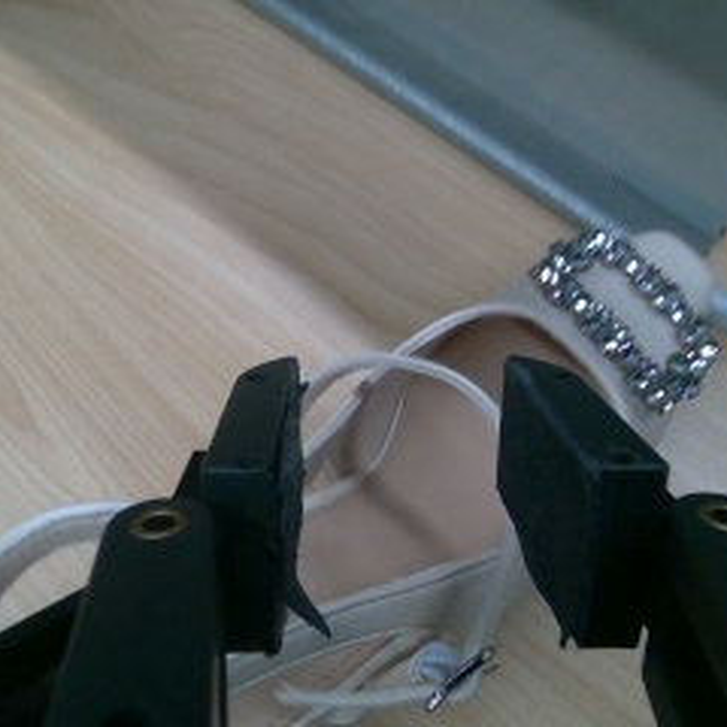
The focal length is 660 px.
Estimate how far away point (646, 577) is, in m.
0.073
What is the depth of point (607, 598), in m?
0.073
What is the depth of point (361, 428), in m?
0.217
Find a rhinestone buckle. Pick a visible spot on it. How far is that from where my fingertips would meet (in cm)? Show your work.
Where the fingertips would meet: pixel (399, 401), depth ≈ 11.2 cm
Rhinestone buckle: pixel (667, 380), depth ≈ 18.4 cm
Forward = object depth − fingertip depth = 18.4 − 11.2 = 7.2 cm
Right of the fingertips ≈ 8.1 cm
Down from the fingertips ≈ -0.2 cm
Total distance = √(forward² + right² + down²) = √(7.2² + 8.1² + (-0.2)²) = 10.8 cm
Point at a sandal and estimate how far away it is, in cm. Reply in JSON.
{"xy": [604, 310], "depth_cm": 19.1}
